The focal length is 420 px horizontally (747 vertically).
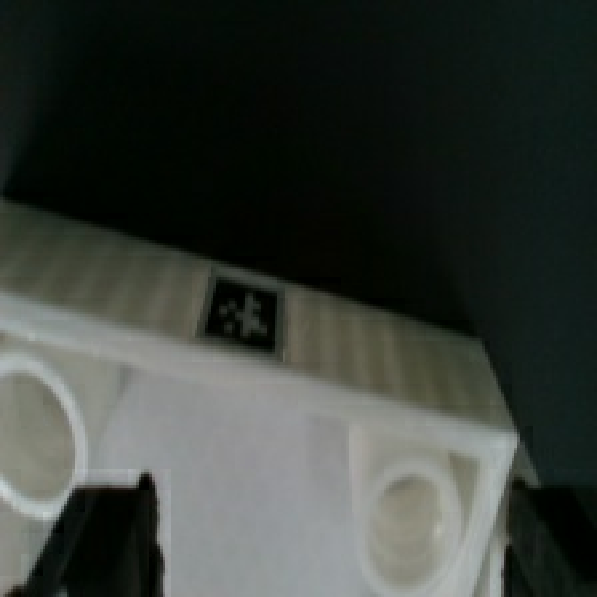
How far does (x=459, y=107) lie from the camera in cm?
12.8

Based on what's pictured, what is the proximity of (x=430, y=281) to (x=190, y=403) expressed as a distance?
87 millimetres

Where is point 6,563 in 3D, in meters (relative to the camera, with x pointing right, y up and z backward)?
(-0.107, -0.055, -0.151)

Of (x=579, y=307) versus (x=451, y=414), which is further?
(x=579, y=307)

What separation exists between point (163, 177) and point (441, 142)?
87 millimetres

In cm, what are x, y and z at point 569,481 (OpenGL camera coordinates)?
(10.3, -4.1, -16.3)

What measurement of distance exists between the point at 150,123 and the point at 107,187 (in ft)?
0.061

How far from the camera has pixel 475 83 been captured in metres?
0.127

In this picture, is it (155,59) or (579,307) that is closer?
(155,59)

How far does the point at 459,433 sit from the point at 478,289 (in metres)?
0.037

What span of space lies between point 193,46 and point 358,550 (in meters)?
0.100

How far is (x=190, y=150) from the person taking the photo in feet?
0.427

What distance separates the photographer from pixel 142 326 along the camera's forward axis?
112mm

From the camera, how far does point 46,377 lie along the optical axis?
4.45 inches

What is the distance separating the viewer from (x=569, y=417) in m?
0.156

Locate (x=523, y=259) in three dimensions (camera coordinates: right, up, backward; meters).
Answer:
(0.074, 0.006, -0.141)

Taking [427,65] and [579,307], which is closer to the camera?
[427,65]

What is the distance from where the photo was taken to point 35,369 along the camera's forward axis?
0.112m

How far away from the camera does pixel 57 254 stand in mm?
122

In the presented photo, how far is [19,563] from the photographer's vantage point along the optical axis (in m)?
0.160

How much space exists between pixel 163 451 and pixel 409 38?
0.116 meters
